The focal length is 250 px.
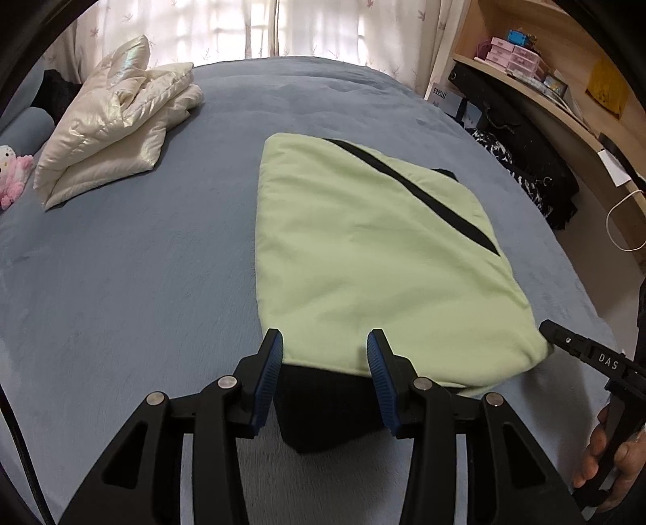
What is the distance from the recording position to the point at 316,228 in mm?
207

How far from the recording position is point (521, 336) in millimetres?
174

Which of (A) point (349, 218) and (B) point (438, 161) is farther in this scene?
(B) point (438, 161)

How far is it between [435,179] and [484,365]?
0.824 ft

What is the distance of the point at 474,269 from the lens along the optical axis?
0.21m

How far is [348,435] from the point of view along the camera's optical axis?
0.14 meters

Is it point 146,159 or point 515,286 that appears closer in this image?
point 515,286

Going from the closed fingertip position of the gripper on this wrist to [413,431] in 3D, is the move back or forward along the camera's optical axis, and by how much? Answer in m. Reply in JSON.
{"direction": "back", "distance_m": 0.066}

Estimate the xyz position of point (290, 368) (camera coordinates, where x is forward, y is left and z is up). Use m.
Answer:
(0.135, 0.018, -0.054)

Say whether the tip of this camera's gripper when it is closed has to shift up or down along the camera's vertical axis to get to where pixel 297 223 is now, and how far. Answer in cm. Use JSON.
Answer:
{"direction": "up", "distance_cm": 7.7}

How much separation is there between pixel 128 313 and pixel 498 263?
38.9cm

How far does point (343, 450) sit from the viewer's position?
14.5 cm

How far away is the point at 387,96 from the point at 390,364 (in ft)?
2.67

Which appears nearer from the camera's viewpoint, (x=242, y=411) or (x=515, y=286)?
(x=242, y=411)

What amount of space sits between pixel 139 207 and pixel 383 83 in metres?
0.91

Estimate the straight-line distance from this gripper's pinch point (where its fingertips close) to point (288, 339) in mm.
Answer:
27

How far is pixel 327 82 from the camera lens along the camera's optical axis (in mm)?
601

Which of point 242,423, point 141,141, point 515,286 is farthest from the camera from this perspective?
point 141,141

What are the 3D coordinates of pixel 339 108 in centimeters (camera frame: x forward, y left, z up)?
(48.9, -4.2, 38.7)

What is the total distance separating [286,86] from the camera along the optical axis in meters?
0.54

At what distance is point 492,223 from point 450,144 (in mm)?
278

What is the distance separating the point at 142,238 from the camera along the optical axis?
0.736 feet

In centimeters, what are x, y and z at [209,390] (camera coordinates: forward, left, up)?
(6.9, 3.7, -3.8)

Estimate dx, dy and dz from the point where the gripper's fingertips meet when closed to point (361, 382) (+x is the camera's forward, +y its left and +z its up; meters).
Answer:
(0.005, -0.023, -0.029)

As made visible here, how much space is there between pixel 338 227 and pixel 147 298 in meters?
0.19

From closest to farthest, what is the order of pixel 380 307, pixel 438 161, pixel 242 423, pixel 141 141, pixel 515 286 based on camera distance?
pixel 242 423 → pixel 380 307 → pixel 515 286 → pixel 141 141 → pixel 438 161

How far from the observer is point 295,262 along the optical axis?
18.4 centimetres
